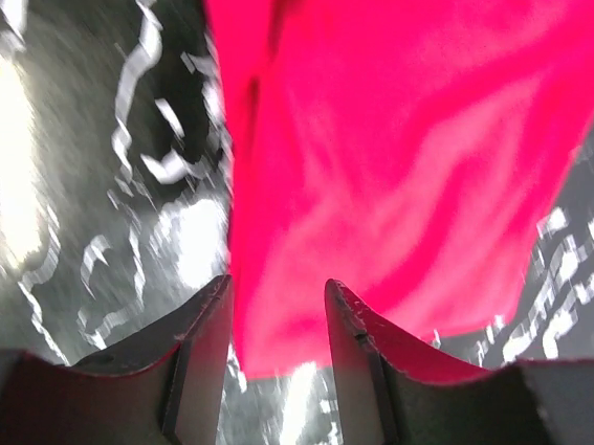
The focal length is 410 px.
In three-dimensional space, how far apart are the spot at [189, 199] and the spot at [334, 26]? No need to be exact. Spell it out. nine centimetres
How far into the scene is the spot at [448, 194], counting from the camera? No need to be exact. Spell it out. twenty-one centimetres
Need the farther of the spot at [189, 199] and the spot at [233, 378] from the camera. the spot at [233, 378]
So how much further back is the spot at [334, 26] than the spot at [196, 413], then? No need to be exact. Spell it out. seven centimetres
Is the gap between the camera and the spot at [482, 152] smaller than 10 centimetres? no
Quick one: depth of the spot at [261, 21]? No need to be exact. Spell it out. fifteen centimetres
